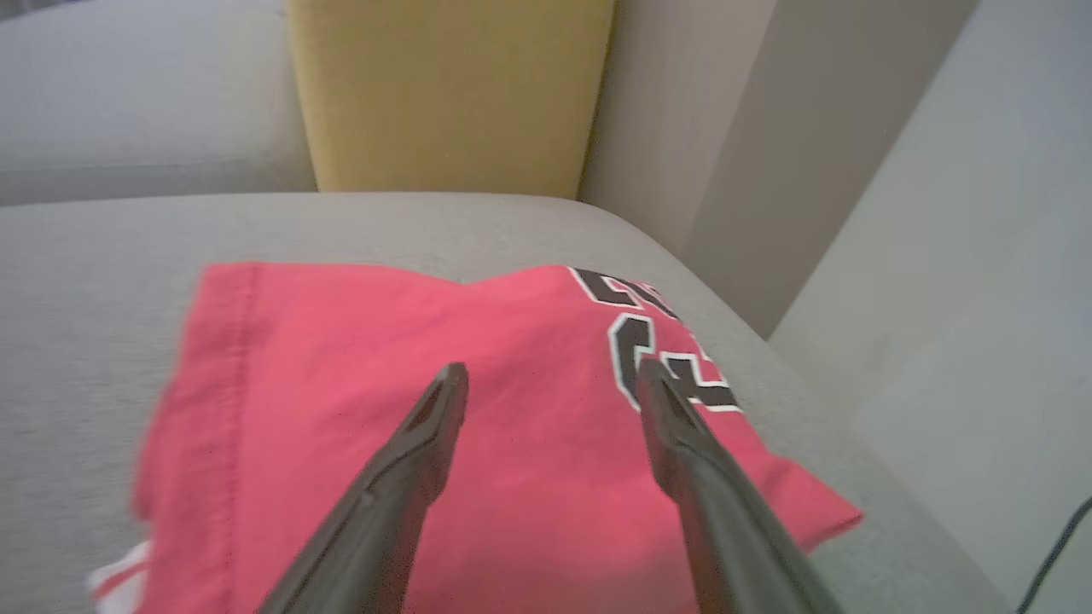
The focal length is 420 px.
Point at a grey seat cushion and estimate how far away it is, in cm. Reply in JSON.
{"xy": [104, 258], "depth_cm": 20.4}
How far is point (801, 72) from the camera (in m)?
0.335
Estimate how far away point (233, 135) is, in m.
0.448
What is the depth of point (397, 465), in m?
0.077
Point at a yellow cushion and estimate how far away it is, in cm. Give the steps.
Pixel: (449, 83)
Opposite edges: (301, 98), (595, 98)
Size in pixels = 595 - 301 = 294 px
Physical size ≈ 30.1 cm
Distance = focal length × physical size / size in pixels = 420 × 30.1 / 294 = 43.0 cm
